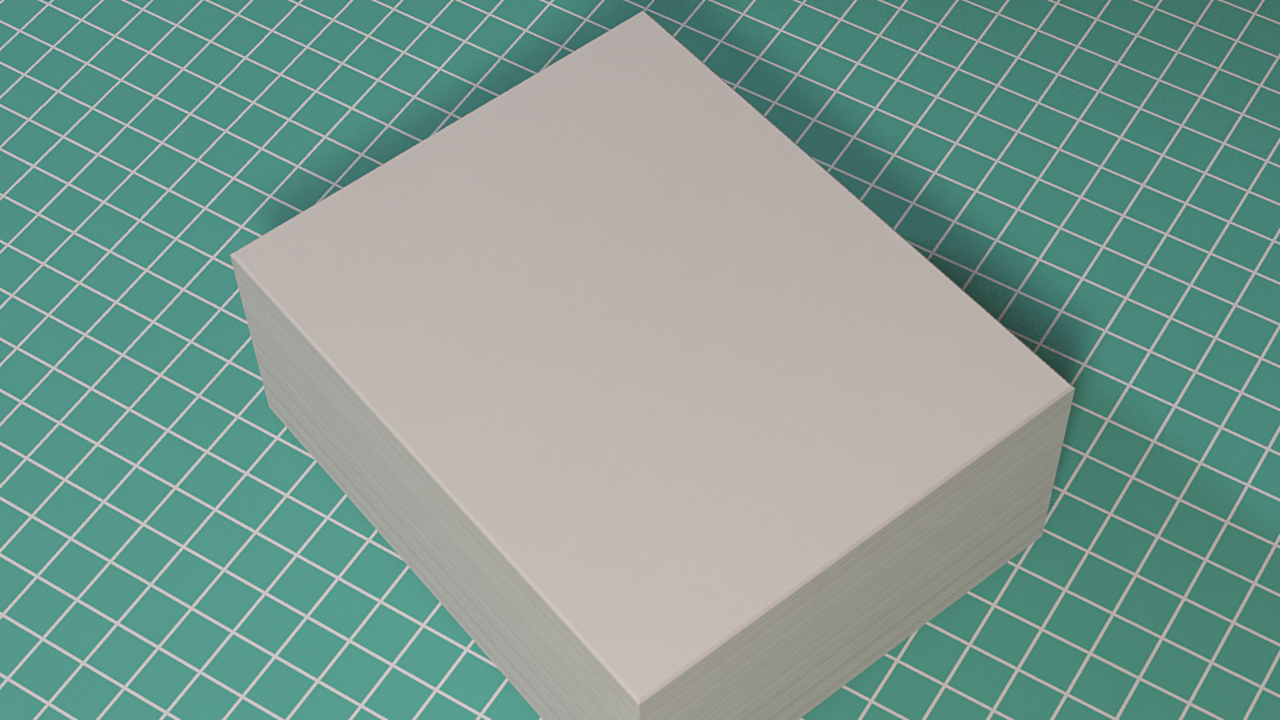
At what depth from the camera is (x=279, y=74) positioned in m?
0.71

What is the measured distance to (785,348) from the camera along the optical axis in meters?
0.56

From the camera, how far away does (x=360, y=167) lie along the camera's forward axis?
686 mm

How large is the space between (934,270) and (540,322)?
0.320 feet

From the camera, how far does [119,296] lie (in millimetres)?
659

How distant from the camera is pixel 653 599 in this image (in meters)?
0.52

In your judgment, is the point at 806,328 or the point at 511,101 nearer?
the point at 806,328

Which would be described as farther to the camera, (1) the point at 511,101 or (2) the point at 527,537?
(1) the point at 511,101

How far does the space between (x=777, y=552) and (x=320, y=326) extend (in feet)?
0.42

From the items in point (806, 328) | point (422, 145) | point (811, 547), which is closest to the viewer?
point (811, 547)

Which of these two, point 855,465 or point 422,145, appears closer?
point 855,465

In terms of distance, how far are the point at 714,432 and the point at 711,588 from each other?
0.139 ft

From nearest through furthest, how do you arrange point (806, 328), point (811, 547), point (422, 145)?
1. point (811, 547)
2. point (806, 328)
3. point (422, 145)

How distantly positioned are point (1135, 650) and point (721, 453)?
12.5 centimetres

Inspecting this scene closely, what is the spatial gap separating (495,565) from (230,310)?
0.512 feet

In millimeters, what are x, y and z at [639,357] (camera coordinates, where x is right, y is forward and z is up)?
(0, 559, 1)

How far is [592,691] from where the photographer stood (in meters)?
0.53

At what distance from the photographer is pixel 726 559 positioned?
0.53 meters

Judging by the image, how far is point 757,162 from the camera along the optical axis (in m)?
0.59

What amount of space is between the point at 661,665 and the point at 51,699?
170mm

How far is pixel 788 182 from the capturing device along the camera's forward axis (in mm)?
591

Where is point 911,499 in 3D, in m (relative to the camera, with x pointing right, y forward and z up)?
(0.062, 0.534, -0.032)

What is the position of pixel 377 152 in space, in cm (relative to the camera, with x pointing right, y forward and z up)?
(-7.7, 68.9, 6.1)
